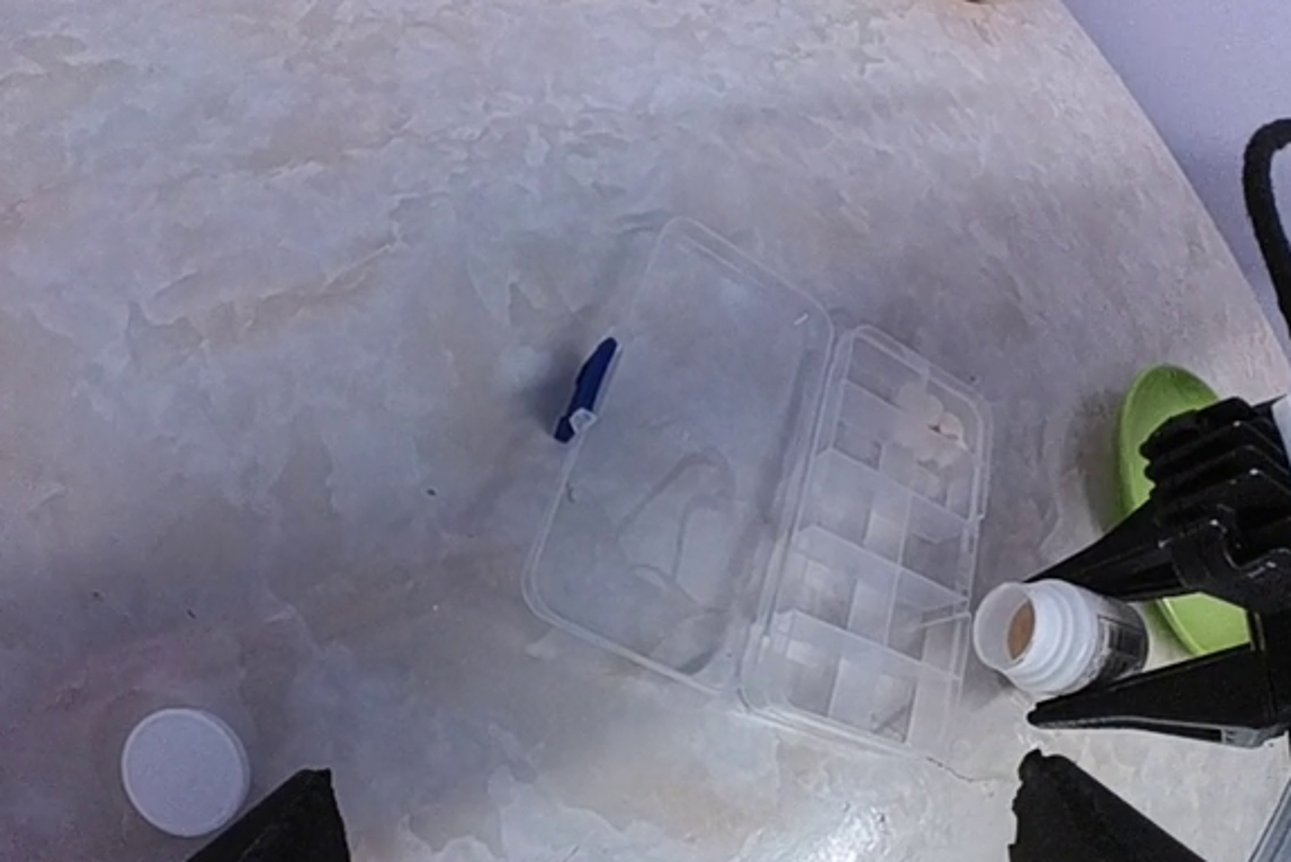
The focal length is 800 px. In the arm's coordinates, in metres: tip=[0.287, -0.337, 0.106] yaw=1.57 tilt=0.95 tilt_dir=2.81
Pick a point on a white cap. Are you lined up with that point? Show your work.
White cap: pixel (185, 761)
Spot straight below the gripper: (512, 790)
Gap right in the picture ≈ -0.077 m
Gap up in the picture ≈ 0.000 m
Picture right, in the arm's axes = (cos(yaw), sin(yaw)) = (cos(1.57), sin(1.57)) = (0.001, 1.000)
Picture up, in the arm's axes = (-sin(yaw), cos(yaw)) = (-1.000, 0.001)
Move = gap right × picture right + gap up × picture up = -0.077 × (0.001, 1.000) + 0.000 × (-1.000, 0.001) = (0.000, -0.077) m
Target = tip + move = (0.287, -0.337) + (0.000, -0.077) = (0.287, -0.414) m
Distance to move = √(0.000² + (-0.077)²) = 0.077 m
Lined up (within 0.02 m)? 0.077 ≥ 0.02, so no
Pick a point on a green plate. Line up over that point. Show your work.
Green plate: pixel (1204, 624)
Spot straight below the gripper: (512, 790)
Gap right in the picture ≈ 0.302 m
Gap up in the picture ≈ 0.042 m
Picture right, in the arm's axes = (cos(yaw), sin(yaw)) = (cos(1.57), sin(1.57)) = (0.001, 1.000)
Picture up, in the arm's axes = (-sin(yaw), cos(yaw)) = (-1.000, 0.001)
Move = gap right × picture right + gap up × picture up = 0.302 × (0.001, 1.000) + 0.042 × (-1.000, 0.001) = (-0.042, 0.302) m
Target = tip + move = (0.287, -0.337) + (-0.042, 0.302) = (0.245, -0.035) m
Distance to move = √((-0.042)² + 0.302²) = 0.305 m
Lined up before moving (within 0.02 m)? 0.305 ≥ 0.02, so no
